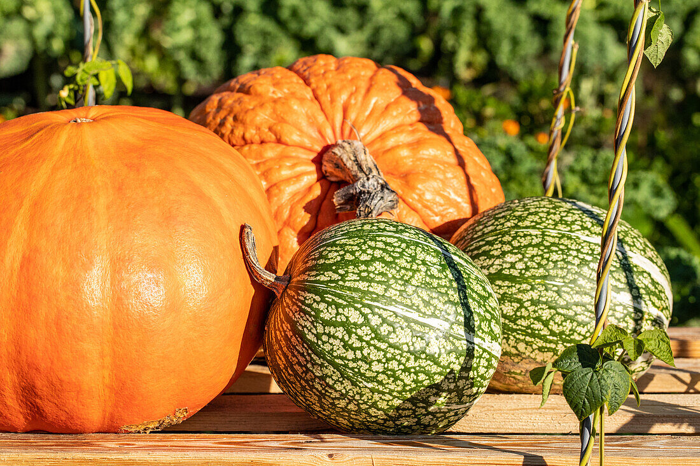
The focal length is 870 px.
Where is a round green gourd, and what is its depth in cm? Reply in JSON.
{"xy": [384, 330], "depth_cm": 77.2}
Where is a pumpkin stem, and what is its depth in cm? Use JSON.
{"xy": [359, 180], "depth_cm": 94.5}
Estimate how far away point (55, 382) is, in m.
0.762
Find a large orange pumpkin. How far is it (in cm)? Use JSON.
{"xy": [338, 114], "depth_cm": 105.9}
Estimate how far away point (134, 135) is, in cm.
83.9
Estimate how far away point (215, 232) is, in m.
0.807
